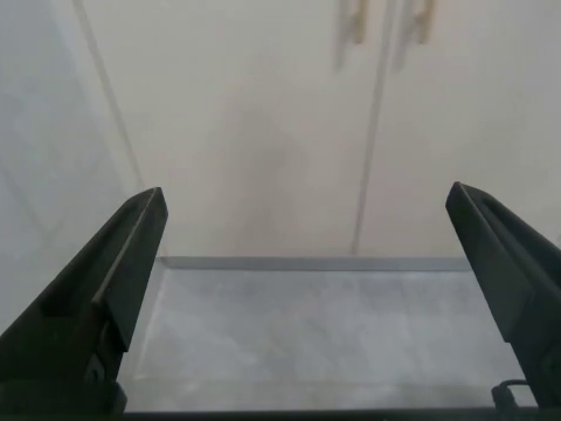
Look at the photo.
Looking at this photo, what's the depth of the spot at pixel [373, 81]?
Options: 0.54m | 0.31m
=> 0.54m
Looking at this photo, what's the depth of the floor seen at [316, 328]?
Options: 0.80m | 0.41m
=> 0.80m
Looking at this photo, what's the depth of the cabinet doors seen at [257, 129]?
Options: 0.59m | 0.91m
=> 0.59m
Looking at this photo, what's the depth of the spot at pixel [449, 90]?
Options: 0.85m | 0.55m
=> 0.55m
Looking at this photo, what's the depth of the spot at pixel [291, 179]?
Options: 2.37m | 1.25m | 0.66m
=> 0.66m
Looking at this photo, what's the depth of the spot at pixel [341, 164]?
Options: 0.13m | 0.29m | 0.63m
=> 0.63m
